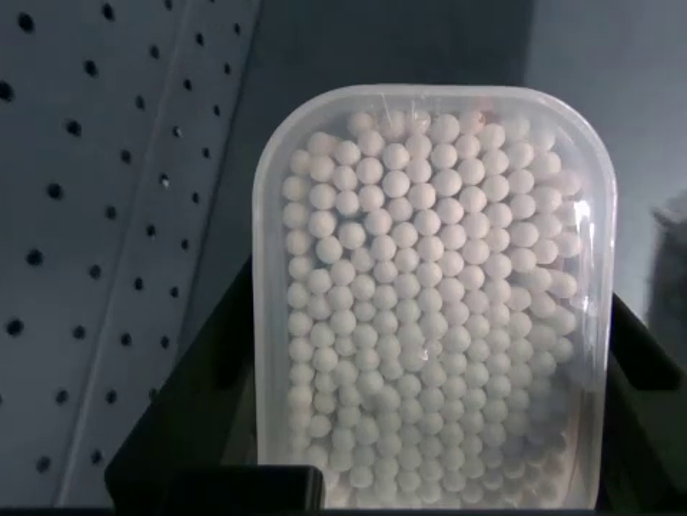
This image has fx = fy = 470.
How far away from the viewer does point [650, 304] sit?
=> Approximately 18cm.
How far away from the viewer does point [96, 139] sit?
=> Approximately 19cm.
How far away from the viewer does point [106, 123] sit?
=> Approximately 20cm.
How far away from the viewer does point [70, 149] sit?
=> Approximately 18cm.
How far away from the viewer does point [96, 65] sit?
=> Approximately 19cm.
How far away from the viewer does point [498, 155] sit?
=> Approximately 10cm.
